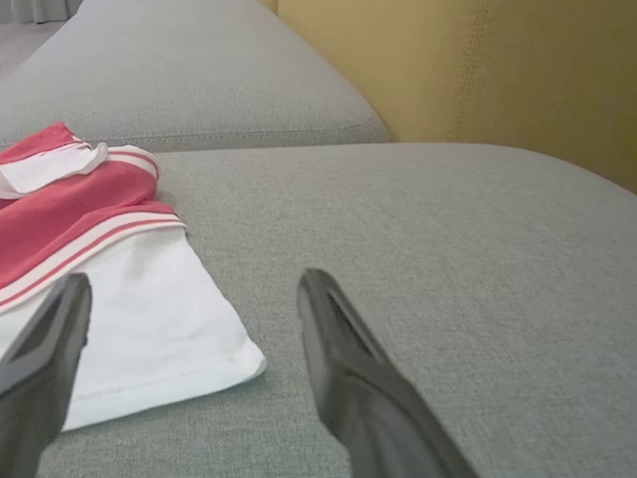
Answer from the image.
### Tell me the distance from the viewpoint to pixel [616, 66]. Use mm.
around 628 mm

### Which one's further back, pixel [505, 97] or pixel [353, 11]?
pixel [353, 11]

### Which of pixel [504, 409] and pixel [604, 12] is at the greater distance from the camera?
pixel [604, 12]

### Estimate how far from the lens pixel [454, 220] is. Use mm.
around 360 mm

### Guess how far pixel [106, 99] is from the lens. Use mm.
around 618 mm

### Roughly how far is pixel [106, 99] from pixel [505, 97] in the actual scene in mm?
around 460 mm

